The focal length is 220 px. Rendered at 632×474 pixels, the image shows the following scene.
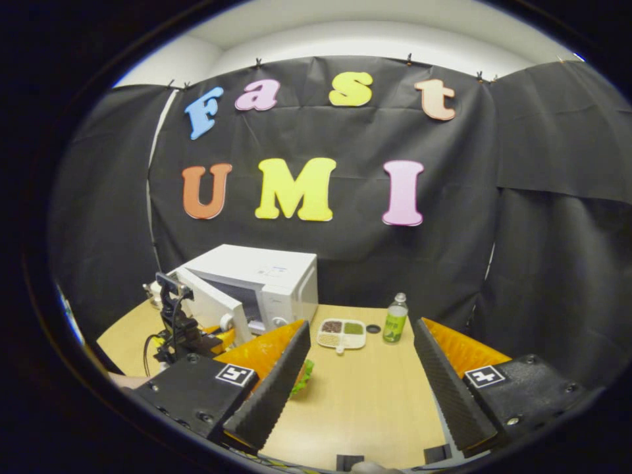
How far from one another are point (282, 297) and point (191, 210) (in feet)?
2.842

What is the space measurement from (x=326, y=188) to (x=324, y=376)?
2.664ft

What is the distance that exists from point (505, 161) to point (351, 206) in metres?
0.762

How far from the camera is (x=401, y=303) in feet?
1.828

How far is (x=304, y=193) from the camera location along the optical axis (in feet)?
3.077

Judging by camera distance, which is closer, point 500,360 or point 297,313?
point 500,360

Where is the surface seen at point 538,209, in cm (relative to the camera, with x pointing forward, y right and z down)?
(43.0, 77.7, -12.5)

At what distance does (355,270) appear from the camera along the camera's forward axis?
92.8 centimetres

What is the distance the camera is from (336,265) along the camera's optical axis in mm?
946

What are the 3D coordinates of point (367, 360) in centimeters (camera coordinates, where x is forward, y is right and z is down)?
(52.8, 13.5, 42.6)

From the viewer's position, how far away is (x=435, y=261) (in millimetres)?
816

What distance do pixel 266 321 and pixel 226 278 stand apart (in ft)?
0.607

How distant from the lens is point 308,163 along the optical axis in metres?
0.910

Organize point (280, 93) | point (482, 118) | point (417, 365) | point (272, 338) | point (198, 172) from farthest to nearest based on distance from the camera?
1. point (198, 172)
2. point (280, 93)
3. point (482, 118)
4. point (417, 365)
5. point (272, 338)

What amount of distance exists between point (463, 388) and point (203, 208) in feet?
3.947

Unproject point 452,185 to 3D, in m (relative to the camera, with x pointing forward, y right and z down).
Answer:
(0.737, 0.567, -0.259)

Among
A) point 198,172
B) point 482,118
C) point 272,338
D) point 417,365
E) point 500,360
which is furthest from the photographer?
point 198,172

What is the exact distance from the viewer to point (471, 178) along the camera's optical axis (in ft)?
2.308

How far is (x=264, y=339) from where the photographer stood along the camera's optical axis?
117 mm

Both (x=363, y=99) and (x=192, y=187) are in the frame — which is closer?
(x=363, y=99)

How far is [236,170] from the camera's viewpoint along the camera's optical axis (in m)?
0.950

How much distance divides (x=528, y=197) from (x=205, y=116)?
1.627 m

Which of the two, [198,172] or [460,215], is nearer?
[460,215]
